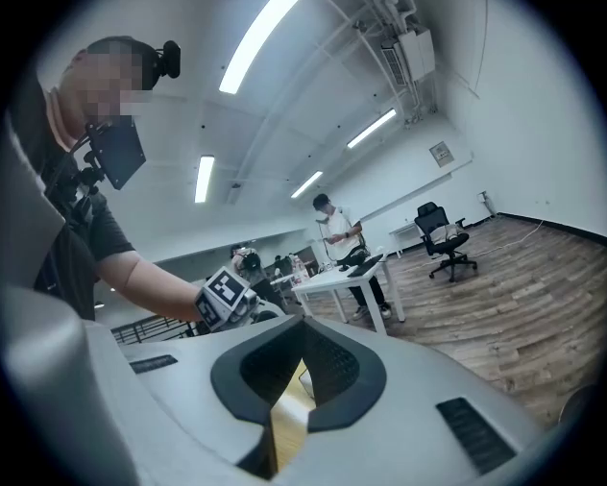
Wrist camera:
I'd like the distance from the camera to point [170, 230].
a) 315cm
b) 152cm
a
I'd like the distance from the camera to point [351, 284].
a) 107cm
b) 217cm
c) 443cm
a
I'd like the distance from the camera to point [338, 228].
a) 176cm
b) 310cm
a
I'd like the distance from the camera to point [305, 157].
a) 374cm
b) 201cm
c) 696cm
a
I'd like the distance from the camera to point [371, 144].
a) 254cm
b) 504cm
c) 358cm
c
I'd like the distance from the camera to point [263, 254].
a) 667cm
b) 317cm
a
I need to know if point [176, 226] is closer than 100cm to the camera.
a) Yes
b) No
b
